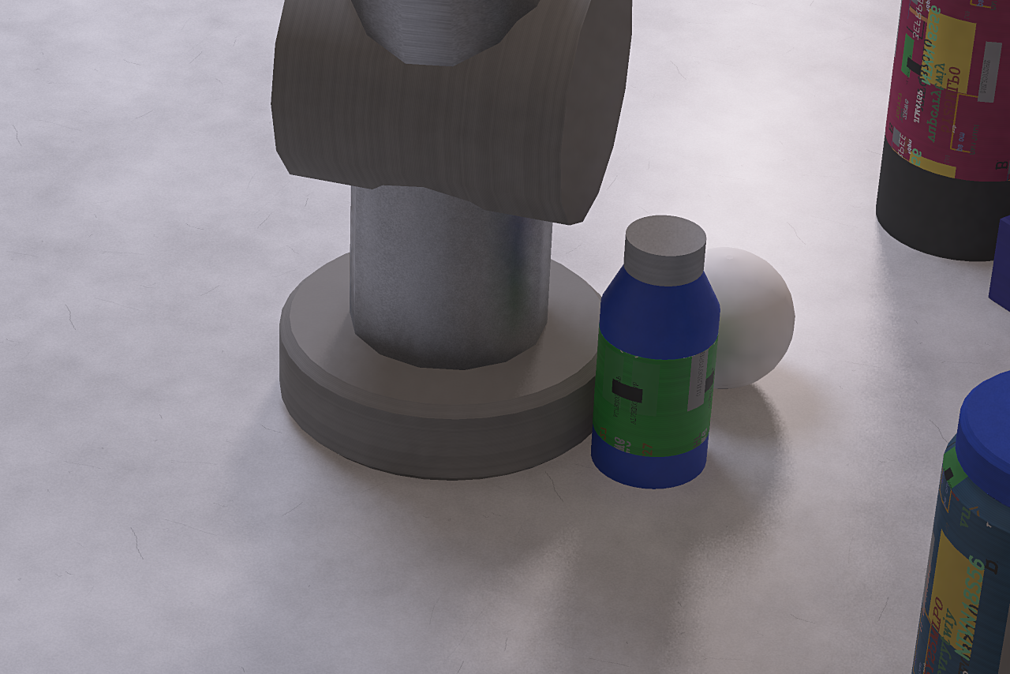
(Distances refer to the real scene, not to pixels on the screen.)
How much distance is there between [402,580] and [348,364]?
0.323ft

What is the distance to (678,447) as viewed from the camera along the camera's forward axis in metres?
1.078

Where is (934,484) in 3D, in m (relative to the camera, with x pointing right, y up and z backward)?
(0.166, -0.057, -1.095)

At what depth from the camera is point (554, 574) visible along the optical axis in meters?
1.038

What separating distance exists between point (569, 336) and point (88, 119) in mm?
318

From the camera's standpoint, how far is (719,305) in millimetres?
1068

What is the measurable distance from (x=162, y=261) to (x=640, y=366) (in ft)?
0.836

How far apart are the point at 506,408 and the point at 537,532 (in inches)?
1.91

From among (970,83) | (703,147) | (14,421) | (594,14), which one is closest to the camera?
(594,14)

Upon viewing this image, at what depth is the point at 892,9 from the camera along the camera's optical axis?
1.450 metres

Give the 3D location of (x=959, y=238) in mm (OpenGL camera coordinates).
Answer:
(198, 43, -1234)

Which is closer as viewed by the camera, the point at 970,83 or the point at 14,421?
the point at 14,421

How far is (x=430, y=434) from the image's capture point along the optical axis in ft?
3.508

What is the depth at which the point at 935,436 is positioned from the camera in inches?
44.23

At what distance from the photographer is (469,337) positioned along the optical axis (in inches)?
42.49

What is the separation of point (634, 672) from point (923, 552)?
0.134 metres

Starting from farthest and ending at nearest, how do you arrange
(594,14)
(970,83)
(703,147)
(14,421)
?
1. (703,147)
2. (970,83)
3. (14,421)
4. (594,14)

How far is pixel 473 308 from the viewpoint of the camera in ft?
3.520

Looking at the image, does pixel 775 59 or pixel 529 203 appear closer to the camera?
pixel 529 203

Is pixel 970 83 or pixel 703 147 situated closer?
pixel 970 83

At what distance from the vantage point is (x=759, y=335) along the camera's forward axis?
1.113m

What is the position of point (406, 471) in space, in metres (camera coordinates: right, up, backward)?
(-0.037, -0.051, -1.080)

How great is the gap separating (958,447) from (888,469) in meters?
0.221
